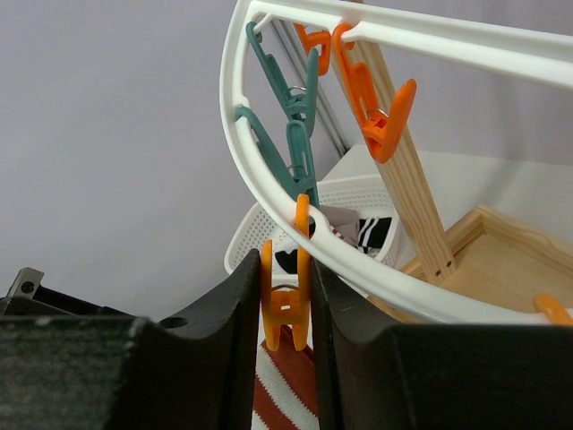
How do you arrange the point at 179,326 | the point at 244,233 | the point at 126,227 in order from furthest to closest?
1. the point at 244,233
2. the point at 126,227
3. the point at 179,326

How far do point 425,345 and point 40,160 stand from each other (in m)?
0.715

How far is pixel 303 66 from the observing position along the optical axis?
32.82 inches

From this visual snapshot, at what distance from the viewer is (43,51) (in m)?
0.556

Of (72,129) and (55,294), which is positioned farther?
(72,129)

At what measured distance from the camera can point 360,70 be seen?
170 mm

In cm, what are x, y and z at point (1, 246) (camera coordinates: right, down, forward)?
(-48.9, 5.0, 58.5)

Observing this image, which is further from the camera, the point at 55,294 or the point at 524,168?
the point at 524,168

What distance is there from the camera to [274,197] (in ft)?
0.470

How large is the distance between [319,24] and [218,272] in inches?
29.63

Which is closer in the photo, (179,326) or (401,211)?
(179,326)

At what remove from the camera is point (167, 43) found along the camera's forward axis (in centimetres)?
66.3

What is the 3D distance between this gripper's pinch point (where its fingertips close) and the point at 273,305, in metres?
0.021

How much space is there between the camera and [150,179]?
706 mm

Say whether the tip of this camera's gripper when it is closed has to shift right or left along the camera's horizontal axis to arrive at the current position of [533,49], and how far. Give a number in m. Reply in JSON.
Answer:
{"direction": "right", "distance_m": 0.070}

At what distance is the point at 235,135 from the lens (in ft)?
0.552

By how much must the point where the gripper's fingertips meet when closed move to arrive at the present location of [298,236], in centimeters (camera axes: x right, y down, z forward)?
(0.4, -1.0, -2.3)

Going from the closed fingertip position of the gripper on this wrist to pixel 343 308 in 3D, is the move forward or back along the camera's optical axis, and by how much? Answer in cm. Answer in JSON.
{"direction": "back", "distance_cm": 6.3}

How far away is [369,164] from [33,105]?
67.9 centimetres

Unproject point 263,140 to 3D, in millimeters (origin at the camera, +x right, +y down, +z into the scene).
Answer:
(-14, -39, 179)

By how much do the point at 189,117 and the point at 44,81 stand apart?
0.250m

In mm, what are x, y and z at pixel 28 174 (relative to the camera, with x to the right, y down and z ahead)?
(-442, -72, 582)

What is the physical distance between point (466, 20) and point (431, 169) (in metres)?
0.295

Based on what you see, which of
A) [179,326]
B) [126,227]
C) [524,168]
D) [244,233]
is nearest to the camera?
[179,326]

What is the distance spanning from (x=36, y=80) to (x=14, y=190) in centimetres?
18.4

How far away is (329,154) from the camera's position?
0.974 meters

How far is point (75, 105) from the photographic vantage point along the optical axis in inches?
23.58
